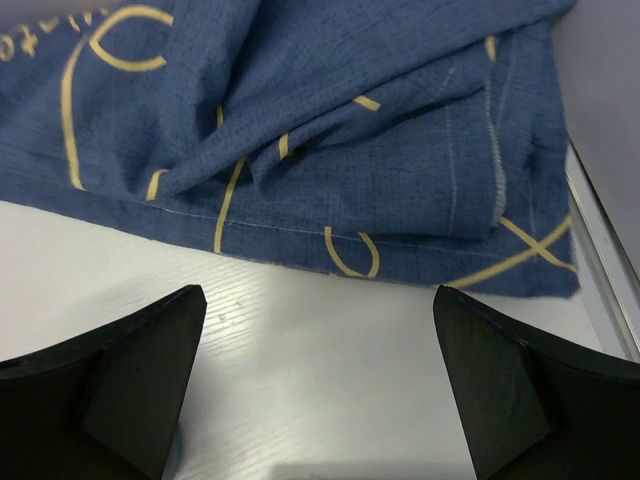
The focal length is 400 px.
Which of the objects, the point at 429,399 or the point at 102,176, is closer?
the point at 102,176

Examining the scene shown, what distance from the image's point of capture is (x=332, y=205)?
0.668 ft

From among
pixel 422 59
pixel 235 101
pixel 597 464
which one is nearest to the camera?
pixel 597 464

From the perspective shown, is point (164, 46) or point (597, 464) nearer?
point (597, 464)

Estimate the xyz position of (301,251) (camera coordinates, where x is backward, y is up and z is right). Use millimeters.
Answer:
(-224, -7, -9)

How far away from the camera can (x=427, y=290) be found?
22.6 centimetres

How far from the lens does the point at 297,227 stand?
22.4 centimetres

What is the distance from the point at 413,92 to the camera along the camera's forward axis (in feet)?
0.59

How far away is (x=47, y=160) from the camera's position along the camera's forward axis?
0.19 meters

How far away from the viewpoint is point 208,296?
0.750 feet

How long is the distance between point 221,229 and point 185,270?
32mm

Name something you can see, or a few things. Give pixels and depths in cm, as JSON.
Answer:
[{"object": "crumpled blue cloth", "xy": [330, 130], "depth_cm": 18.5}]

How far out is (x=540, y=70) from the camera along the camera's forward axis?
218 mm

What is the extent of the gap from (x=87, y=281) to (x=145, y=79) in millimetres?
123

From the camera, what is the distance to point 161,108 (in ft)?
0.63

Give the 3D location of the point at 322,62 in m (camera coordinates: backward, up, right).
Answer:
(-0.179, 0.080, 0.003)

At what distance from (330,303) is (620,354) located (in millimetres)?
173

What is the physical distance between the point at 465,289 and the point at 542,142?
0.09m
